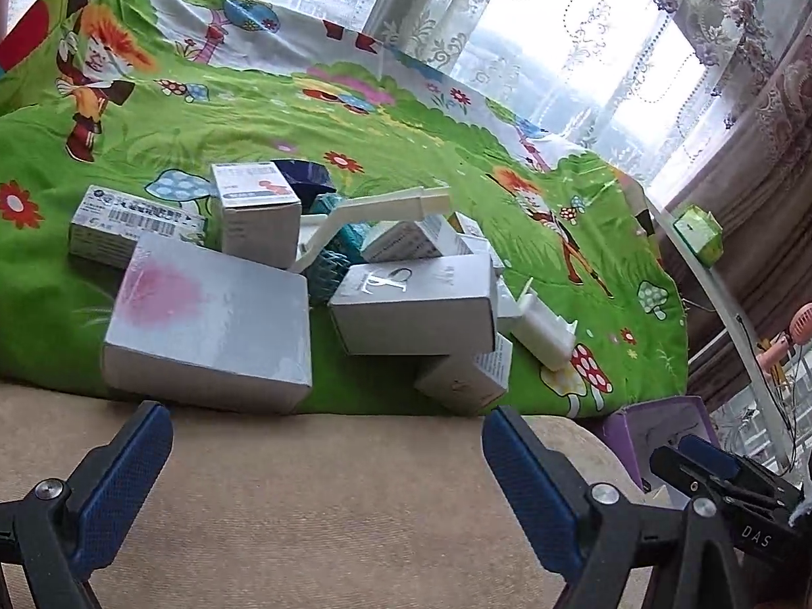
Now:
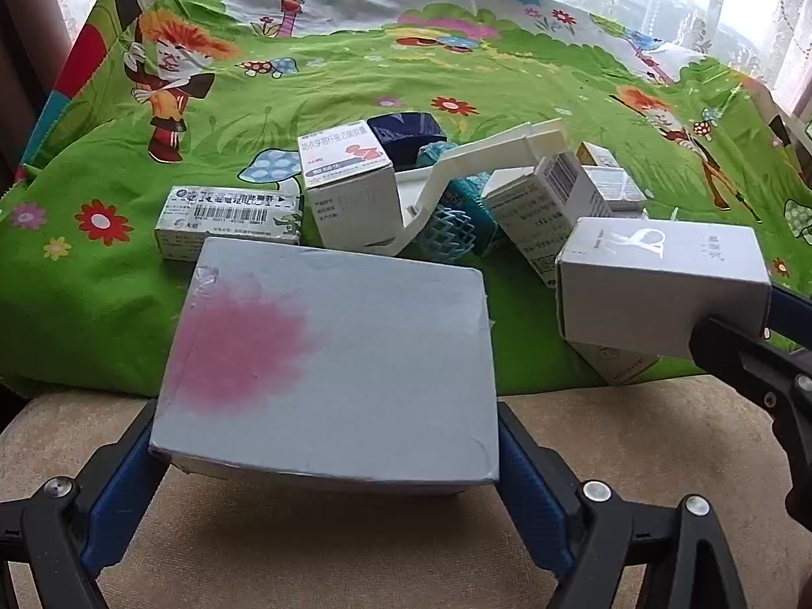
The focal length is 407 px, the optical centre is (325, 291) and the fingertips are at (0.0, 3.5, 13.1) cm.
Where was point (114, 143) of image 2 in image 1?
[37, 128]
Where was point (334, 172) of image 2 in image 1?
[250, 198]
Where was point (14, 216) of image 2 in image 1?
out of view
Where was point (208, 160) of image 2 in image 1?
[117, 168]
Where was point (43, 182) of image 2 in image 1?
out of view
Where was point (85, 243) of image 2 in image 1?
out of view
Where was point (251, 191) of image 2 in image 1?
[160, 205]
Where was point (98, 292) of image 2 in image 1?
[5, 273]
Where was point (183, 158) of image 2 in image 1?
[95, 160]
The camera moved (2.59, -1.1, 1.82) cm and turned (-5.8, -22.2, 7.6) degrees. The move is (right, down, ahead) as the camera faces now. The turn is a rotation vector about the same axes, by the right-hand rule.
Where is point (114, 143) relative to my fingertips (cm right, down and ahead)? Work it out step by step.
Same point in image 1: (37, 128)
Lens distortion: too large to triangulate
Estimated depth ≈ 23.1 cm
Right of the camera ≈ -14.0 cm
Down from the camera ≈ -9.8 cm
Offset = (right, down, depth) - fingertips = (-14.0, -9.8, 23.1) - (0.0, 3.5, 13.1) = (-14.0, -13.3, 10.0) cm
Between the fingers? no
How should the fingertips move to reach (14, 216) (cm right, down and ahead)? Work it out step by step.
Same point in image 1: out of view, so can't triangulate
Estimated depth ≈ 18.4 cm
Right of the camera ≈ -18.2 cm
Down from the camera ≈ -4.4 cm
Offset = (right, down, depth) - fingertips = (-18.2, -4.4, 18.4) - (0.0, 3.5, 13.1) = (-18.2, -7.9, 5.3) cm
Between the fingers? no
